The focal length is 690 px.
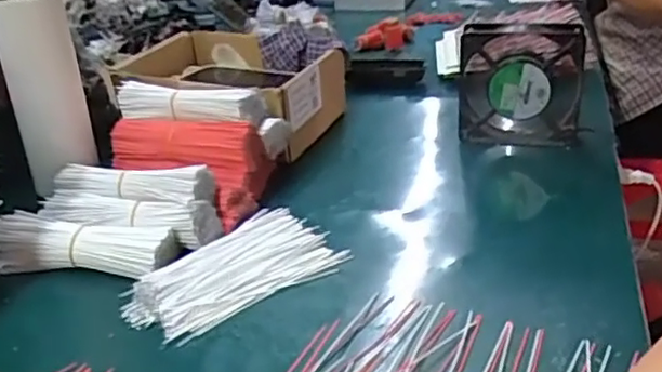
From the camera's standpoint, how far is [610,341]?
17.21 inches

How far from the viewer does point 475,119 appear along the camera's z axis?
72.0 centimetres

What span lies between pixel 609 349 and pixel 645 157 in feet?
2.869

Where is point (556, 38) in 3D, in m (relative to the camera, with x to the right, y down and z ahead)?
(0.211, -0.138, 0.644)

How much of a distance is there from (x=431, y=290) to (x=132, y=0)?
1093mm

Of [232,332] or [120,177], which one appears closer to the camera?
[232,332]

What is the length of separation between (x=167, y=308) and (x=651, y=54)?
1.013 metres

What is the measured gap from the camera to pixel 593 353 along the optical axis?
0.427 metres

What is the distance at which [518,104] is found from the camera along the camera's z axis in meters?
0.698

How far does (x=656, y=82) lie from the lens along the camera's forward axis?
3.834 feet

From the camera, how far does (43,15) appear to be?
63.6cm

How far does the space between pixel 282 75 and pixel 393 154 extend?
0.610 feet

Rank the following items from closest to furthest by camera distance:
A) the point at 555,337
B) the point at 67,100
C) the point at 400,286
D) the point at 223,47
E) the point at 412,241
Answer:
the point at 555,337 → the point at 400,286 → the point at 412,241 → the point at 67,100 → the point at 223,47

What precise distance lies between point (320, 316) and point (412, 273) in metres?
0.079

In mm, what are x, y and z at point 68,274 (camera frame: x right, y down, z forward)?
(-216, 73, 568)

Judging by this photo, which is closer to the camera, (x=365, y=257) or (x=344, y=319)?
(x=344, y=319)

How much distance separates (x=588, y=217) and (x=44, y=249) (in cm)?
44.7

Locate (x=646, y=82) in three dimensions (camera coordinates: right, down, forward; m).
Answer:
(0.539, -0.176, 1.179)

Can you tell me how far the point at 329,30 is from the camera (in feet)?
3.591

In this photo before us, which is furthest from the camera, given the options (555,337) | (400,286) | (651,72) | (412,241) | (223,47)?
(651,72)

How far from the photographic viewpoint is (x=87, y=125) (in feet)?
2.317

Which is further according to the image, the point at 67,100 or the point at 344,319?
the point at 67,100

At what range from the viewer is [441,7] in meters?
1.350
